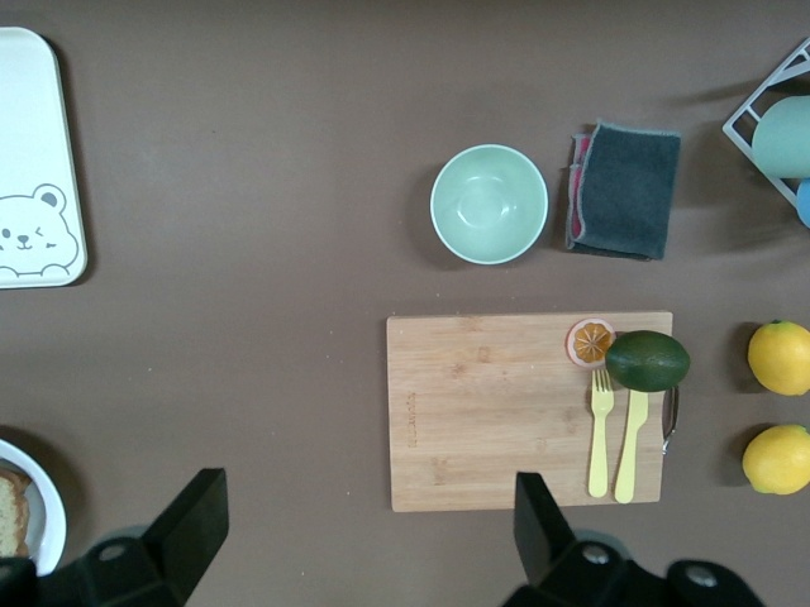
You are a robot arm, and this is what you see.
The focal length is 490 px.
sensor-to-orange slice distance (cm) = 55.3
depth to the tan board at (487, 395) (cm) = 56.6
sideways offset of the tan board from fingertips (cm; positive means right) = +10.6
lateral correction for the orange slice = right
the dark green fruit horizontal side vs hand = right
